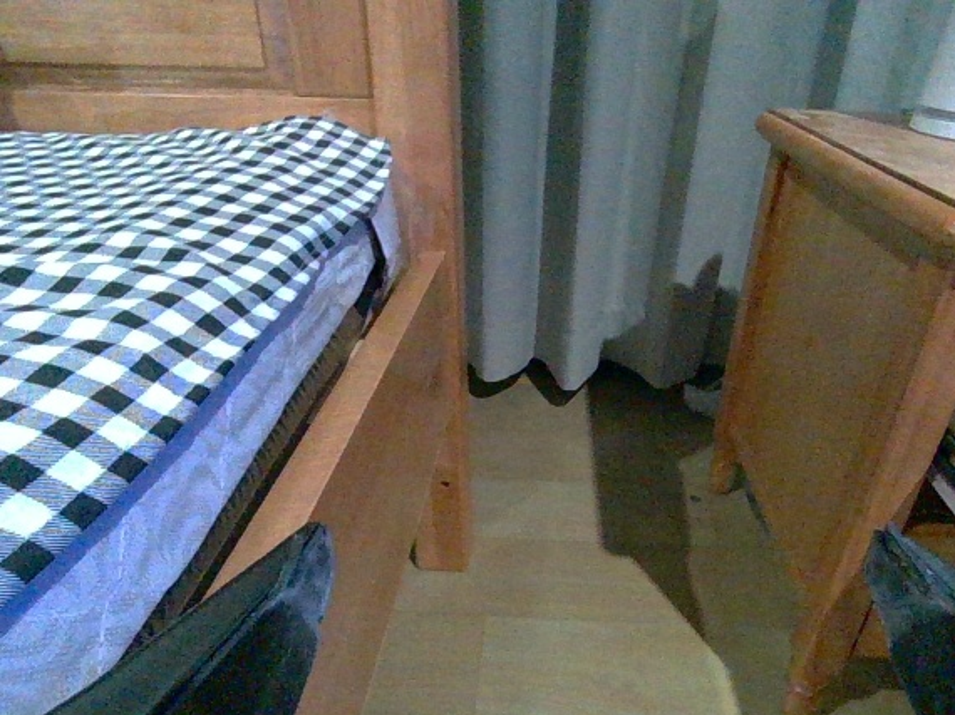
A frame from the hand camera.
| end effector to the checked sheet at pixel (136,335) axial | 14 cm |
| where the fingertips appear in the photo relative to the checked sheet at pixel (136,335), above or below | below |
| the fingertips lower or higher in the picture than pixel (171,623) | higher |
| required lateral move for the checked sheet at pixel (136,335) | left |
